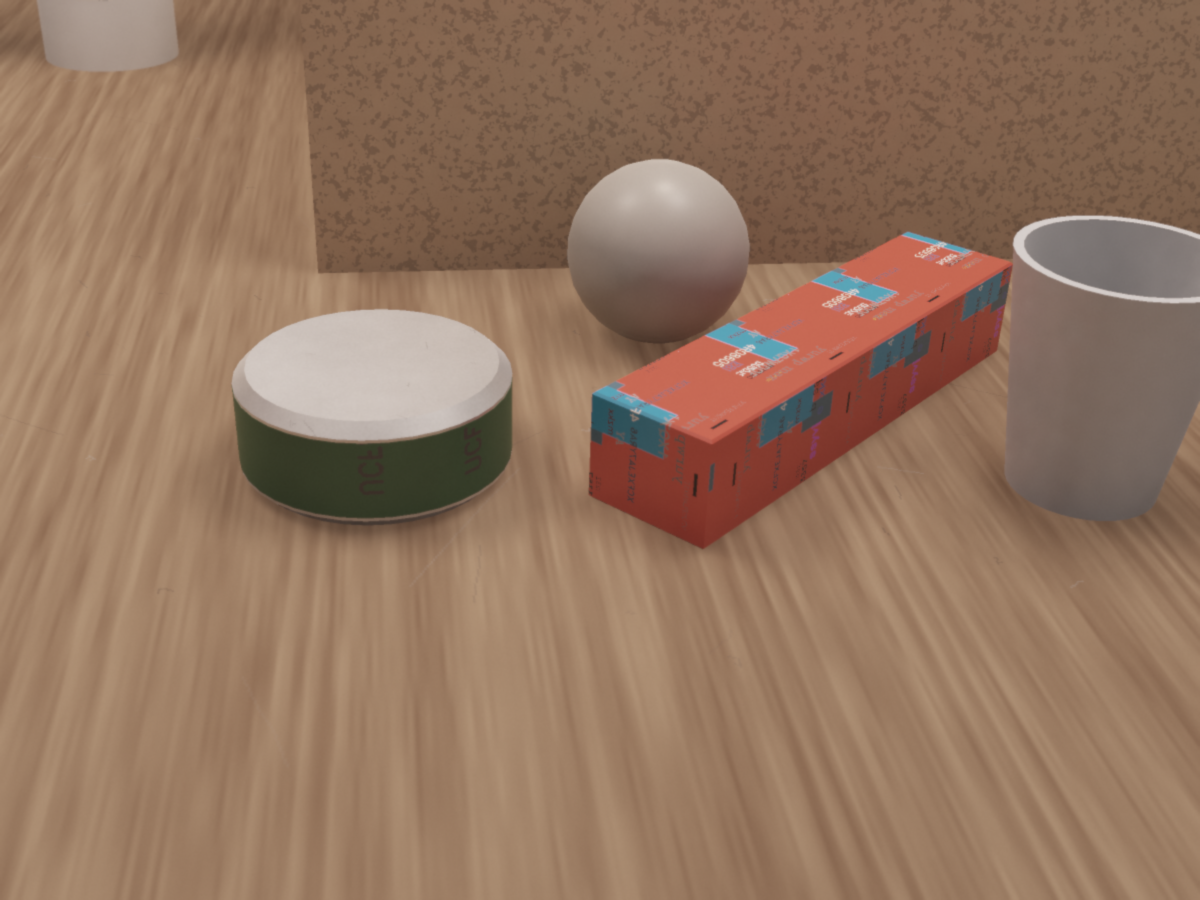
Checking: how far is the can seen at <373, 416> from my camera right now, in millimetres? Answer: 414 mm
Checking: how far is the box seen at <792, 386> from my camera right now, in millimetres? Answer: 436 mm
Checking: how far is the cup seen at <1100, 362> from my camera right now, in millimetres? Answer: 413 mm
